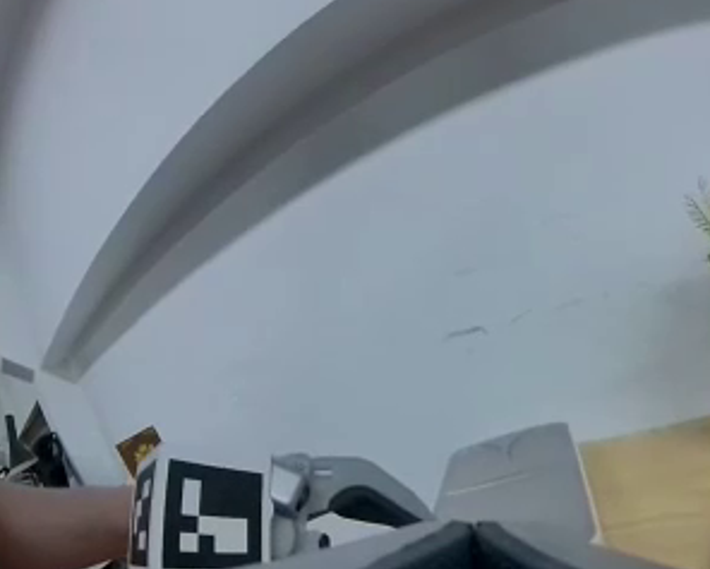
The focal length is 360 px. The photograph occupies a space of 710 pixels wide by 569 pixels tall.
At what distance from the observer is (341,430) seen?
791mm

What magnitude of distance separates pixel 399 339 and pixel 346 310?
0.125 m

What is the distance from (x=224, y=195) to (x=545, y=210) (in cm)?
71.9

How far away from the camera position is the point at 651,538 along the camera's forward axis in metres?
0.244

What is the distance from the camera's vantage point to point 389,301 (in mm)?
668

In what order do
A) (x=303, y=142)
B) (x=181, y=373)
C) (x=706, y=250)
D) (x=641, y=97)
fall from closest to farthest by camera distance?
(x=706, y=250) < (x=641, y=97) < (x=303, y=142) < (x=181, y=373)

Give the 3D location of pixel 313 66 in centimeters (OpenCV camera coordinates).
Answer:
(-8.6, -36.8, 60.3)

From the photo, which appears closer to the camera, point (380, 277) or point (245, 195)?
point (380, 277)

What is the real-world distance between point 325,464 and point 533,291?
1.377 feet

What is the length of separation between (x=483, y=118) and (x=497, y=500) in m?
0.552

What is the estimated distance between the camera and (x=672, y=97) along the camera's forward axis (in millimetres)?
360

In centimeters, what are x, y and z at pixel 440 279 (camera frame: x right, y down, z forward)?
(14.1, -1.0, 60.4)

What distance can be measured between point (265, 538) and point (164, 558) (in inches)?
2.06

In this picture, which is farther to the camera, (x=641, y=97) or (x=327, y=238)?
(x=327, y=238)

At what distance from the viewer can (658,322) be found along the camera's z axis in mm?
402

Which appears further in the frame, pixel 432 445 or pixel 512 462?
pixel 432 445

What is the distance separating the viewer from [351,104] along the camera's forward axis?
0.661 metres

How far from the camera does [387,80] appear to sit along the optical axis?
61.5 cm

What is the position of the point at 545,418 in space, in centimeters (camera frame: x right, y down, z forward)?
(31.3, 22.6, 51.9)

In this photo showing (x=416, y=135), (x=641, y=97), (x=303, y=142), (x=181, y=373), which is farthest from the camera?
(x=181, y=373)

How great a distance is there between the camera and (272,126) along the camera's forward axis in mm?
757

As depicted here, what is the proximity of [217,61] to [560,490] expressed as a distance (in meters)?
0.827

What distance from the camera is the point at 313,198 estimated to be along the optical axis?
73.7cm
